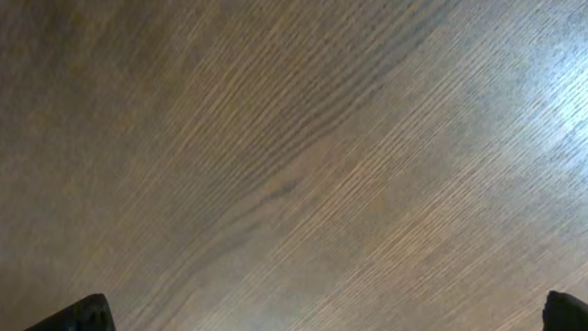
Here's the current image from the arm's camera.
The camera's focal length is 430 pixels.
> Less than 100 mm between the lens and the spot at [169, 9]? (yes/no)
no
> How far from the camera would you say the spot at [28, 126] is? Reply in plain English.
The spot at [28, 126] lies at roughly 258 mm from the camera.
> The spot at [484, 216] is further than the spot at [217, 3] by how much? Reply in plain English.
The difference in camera distance, the spot at [484, 216] minus the spot at [217, 3], is 40 mm.
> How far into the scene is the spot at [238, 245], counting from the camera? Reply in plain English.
The range from the camera to the spot at [238, 245] is 283 mm.
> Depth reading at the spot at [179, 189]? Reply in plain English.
From the lens, the spot at [179, 189] is about 269 mm away.
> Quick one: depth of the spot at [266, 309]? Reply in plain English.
The camera is separated from the spot at [266, 309] by 304 mm.
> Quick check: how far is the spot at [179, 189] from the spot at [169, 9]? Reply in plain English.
Between the spot at [179, 189] and the spot at [169, 9], the distance is 105 mm.
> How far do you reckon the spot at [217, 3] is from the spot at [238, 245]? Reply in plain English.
The distance separating the spot at [217, 3] and the spot at [238, 245] is roughly 149 mm.
